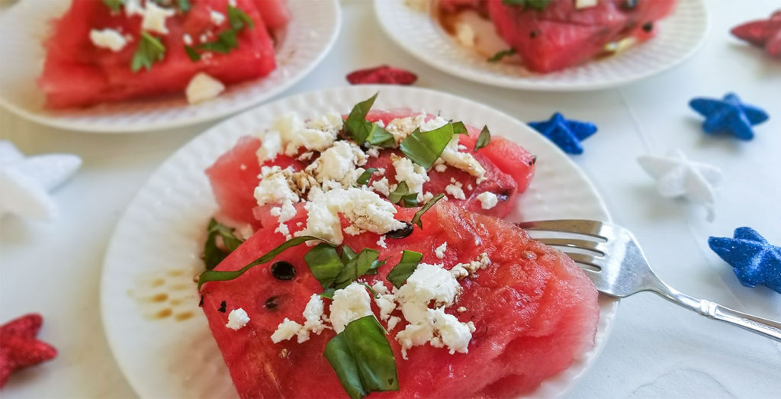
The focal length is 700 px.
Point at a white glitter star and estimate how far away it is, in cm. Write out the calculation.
Location: (683, 178)
Edge pixels: (638, 157), (715, 193)
Apparent span = sqrt((715 - 638)**2 + (193 - 157)**2) = 85 px
Actual span ~ 4.5 cm
Depth = focal length * actual span / apparent span = 700 * 4.5 / 85 = 37.1 cm
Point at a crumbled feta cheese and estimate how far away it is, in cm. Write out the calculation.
Location: (349, 305)
Edge pixels: (333, 329), (364, 287)
Apparent span = sqrt((364 - 333)**2 + (329 - 287)**2) = 52 px
Actual span ~ 2.0 cm
Depth = focal length * actual span / apparent span = 700 * 2.0 / 52 = 26.9 cm
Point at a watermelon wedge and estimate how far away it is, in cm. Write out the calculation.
Location: (492, 159)
Edge pixels: (208, 177), (531, 168)
Apparent span = sqrt((531 - 208)**2 + (177 - 168)**2) = 323 px
Actual span ~ 15.6 cm
Depth = focal length * actual span / apparent span = 700 * 15.6 / 323 = 33.8 cm
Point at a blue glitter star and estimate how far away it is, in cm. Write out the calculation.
Location: (728, 115)
Edge pixels: (689, 105), (767, 120)
Apparent span = sqrt((767 - 689)**2 + (120 - 105)**2) = 79 px
Actual span ~ 4.6 cm
Depth = focal length * actual span / apparent span = 700 * 4.6 / 79 = 40.8 cm
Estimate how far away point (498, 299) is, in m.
0.275
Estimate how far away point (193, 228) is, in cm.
35.1
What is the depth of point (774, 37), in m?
0.473
